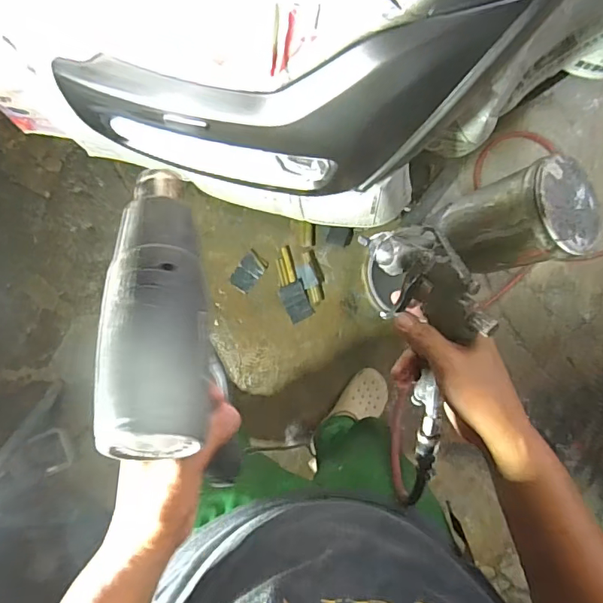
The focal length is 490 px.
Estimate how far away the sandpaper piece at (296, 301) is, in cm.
139.7
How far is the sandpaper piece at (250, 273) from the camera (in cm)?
138.5
